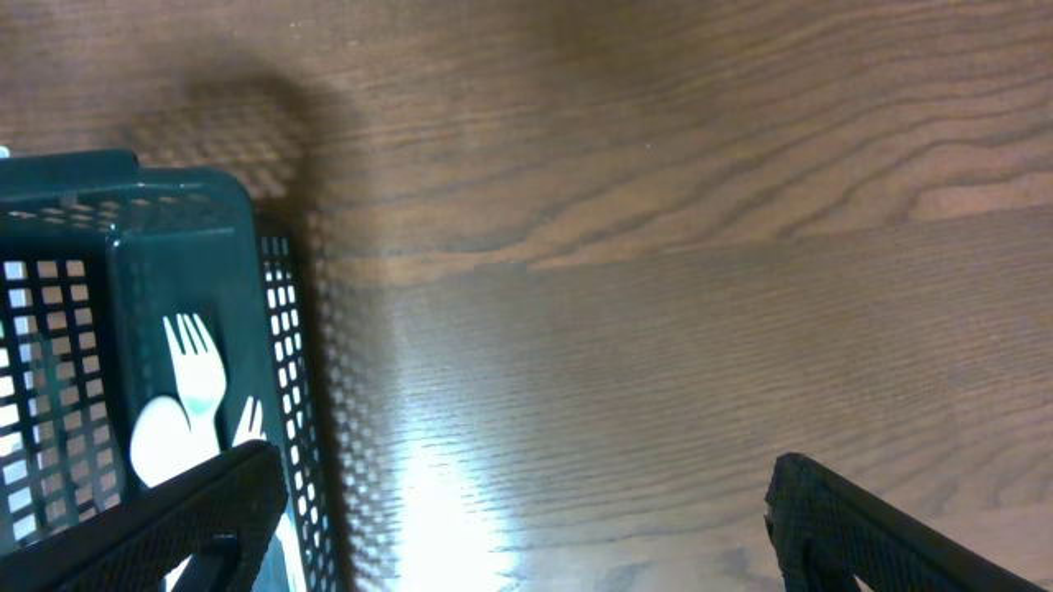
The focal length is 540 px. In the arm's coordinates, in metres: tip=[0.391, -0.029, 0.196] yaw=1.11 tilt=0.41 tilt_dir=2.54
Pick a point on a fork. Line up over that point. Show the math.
Fork: at (194, 356)
Going straight down, the gripper lands at: (501, 345)
Error right in the picture ≈ -0.165 m
Error up in the picture ≈ -0.004 m
Picture right, in the arm's axes = (cos(yaw), sin(yaw)) = (cos(1.11), sin(1.11)) = (0.445, 0.896)
Picture up, in the arm's axes = (-sin(yaw), cos(yaw)) = (-0.896, 0.445)
Move = error right × picture right + error up × picture up = -0.165 × (0.445, 0.896) + (-0.004) × (-0.896, 0.445) = (-0.070, -0.150) m
New position = tip + move = (0.391, -0.029) + (-0.070, -0.150) = (0.321, -0.179) m
Length of the move = √((-0.070)² + (-0.150)²) = 0.166 m
Lined up already (within 0.02 m)? 0.166 ≥ 0.02, so no
